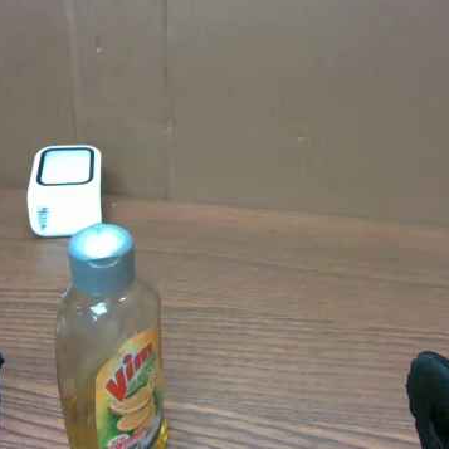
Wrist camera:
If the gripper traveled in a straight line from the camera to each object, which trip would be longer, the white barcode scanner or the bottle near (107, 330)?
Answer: the white barcode scanner
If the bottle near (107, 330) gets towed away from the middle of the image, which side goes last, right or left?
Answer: right
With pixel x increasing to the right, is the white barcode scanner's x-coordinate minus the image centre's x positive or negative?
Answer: negative
